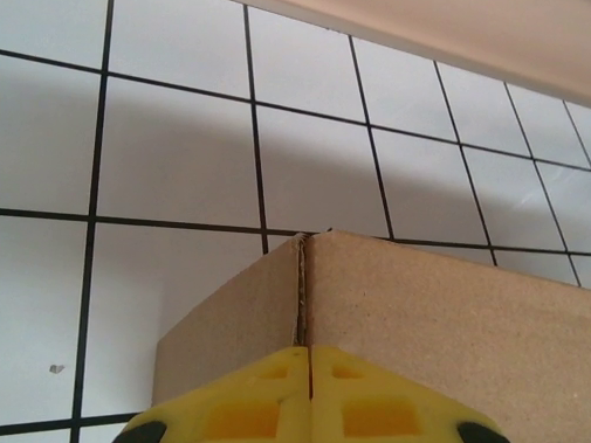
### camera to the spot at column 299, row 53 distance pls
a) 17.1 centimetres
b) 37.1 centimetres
b

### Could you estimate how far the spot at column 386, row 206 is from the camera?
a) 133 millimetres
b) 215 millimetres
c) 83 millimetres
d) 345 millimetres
d

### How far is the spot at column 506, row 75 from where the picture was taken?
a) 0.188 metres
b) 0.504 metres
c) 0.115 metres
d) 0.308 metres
b

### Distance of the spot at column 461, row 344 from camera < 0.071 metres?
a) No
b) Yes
a

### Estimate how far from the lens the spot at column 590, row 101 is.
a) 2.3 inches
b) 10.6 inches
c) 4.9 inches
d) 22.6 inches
d

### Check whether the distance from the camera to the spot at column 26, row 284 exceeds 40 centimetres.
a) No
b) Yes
a

